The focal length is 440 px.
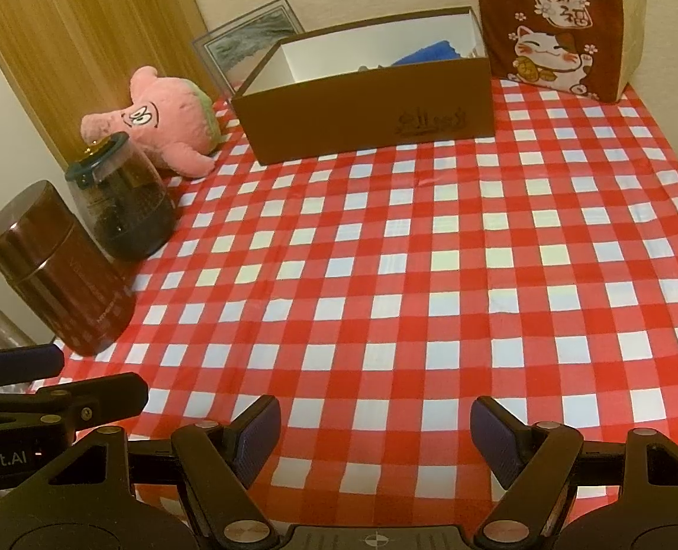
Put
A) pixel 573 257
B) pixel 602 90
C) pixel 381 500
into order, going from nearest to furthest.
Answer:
pixel 381 500, pixel 573 257, pixel 602 90

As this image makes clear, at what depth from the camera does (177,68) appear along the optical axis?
0.772m

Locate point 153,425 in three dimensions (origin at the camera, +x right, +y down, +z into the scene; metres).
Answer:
(-0.181, 0.141, 0.383)

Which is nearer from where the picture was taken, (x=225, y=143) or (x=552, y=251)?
(x=552, y=251)

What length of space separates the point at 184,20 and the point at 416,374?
844 millimetres

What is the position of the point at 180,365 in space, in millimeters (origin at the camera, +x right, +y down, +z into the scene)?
(-163, 91, 426)

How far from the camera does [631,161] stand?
17.23 inches

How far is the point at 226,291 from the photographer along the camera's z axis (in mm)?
481

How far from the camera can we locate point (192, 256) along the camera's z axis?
545 mm

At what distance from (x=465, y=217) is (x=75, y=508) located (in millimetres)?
451

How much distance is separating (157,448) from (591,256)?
40.5 cm

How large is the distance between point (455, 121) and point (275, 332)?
0.346m

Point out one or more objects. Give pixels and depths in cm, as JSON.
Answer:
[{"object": "teal lid", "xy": [110, 150], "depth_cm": 48.9}, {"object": "dark red canister", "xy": [61, 267], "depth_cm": 40.4}, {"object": "brown cardboard box", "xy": [370, 111], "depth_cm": 54.3}, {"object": "pink plush toy", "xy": [163, 123], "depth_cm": 61.2}, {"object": "red lucky-cat cushion", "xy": [554, 26], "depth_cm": 50.1}]

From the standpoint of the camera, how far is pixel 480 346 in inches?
13.64

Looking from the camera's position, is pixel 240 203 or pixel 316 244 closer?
pixel 316 244

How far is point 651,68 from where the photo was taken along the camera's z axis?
68.5cm

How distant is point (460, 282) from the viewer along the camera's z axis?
39.9 centimetres

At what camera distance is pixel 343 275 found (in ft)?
1.472
